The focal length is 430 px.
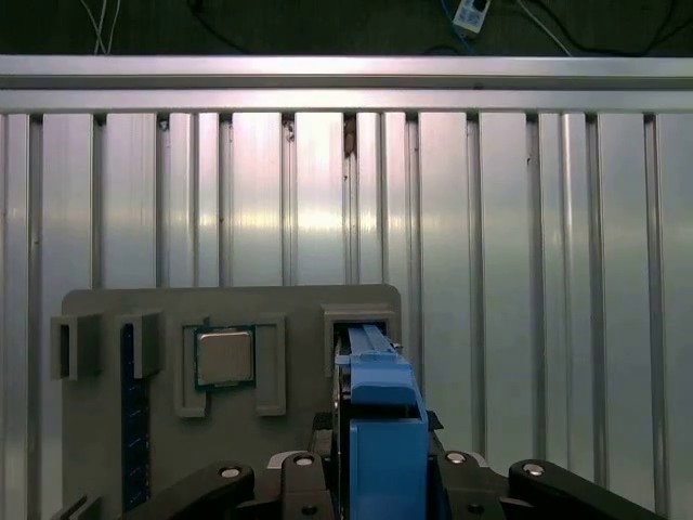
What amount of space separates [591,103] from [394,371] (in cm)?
25.5

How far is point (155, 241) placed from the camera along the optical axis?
0.888 ft

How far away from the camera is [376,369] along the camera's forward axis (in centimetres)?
13.0

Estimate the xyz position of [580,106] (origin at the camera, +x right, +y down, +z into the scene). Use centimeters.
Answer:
(15.7, -10.5, 28.2)

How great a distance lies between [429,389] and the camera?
0.274 m

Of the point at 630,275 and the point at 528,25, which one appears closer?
the point at 630,275

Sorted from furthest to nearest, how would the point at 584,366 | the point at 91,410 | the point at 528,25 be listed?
the point at 528,25
the point at 584,366
the point at 91,410

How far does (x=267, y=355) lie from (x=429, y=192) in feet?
0.474

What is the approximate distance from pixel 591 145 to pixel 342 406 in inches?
10.26

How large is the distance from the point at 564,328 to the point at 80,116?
341 mm

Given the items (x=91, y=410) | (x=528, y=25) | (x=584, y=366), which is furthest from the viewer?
(x=528, y=25)

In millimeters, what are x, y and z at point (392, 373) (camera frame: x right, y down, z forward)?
(14, 32, 127)

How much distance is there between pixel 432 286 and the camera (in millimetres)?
277

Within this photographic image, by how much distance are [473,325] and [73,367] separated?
23.9 centimetres

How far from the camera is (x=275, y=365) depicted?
0.257m

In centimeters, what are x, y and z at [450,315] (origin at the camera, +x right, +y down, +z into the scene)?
(6.9, 3.3, 27.6)

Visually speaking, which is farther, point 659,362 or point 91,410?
point 659,362

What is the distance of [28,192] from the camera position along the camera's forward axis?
27.0 centimetres

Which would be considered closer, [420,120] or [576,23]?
[420,120]

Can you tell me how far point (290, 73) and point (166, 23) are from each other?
107.1cm

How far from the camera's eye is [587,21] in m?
1.163

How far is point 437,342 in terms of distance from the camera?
0.275 meters

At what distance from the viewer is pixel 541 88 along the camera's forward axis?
0.935 feet
